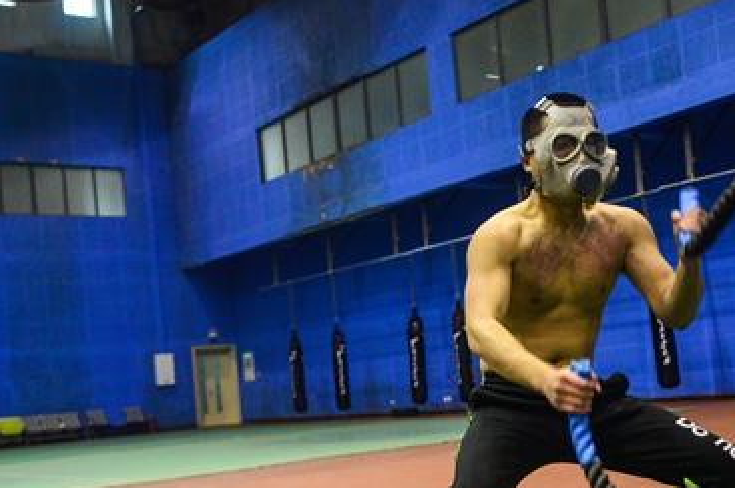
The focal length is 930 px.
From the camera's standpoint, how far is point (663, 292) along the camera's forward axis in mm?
3375

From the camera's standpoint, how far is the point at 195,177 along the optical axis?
26112 millimetres

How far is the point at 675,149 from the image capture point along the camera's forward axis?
17.7 meters

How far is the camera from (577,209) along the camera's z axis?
136 inches

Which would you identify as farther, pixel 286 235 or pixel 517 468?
pixel 286 235

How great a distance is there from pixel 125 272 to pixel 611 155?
925 inches

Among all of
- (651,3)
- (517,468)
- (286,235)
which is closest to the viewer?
(517,468)

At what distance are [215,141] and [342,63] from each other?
17.1 feet

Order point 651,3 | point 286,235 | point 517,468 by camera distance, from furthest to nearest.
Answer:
point 286,235 > point 651,3 > point 517,468

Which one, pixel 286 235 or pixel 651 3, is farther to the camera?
pixel 286 235

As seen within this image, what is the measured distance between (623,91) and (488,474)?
14387 millimetres

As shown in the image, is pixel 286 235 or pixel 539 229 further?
pixel 286 235

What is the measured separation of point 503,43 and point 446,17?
4.98ft

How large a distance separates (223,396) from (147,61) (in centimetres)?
997

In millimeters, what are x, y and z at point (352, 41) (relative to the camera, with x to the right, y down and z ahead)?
(-460, -4388, 21526)

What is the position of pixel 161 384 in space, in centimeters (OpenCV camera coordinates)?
(-582, 395, 2539)

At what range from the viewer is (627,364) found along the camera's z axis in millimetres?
18083

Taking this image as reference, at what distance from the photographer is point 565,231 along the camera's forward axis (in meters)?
3.45

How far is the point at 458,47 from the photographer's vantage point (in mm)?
19286

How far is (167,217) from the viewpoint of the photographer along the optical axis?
87.5 ft

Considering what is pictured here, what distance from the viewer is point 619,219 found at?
3.60 m

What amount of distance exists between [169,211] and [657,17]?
14785 mm

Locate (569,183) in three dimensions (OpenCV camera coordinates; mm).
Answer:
(649, -183, 3286)
